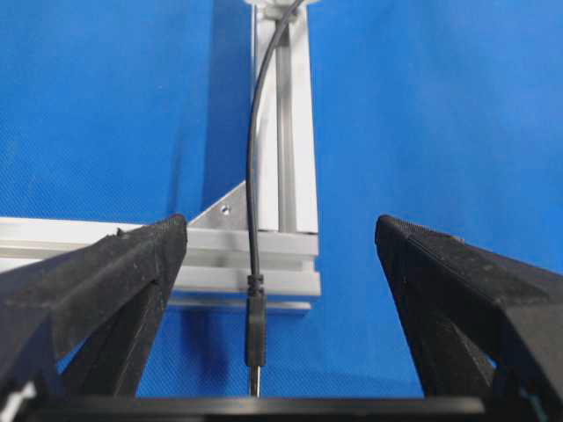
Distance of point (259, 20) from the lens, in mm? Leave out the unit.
309
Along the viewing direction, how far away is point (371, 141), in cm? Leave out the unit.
32.5
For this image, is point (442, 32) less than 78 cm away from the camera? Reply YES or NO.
YES
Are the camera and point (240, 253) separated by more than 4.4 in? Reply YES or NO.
YES
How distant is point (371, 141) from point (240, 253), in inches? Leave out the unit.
4.7
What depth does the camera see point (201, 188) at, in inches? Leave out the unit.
11.4
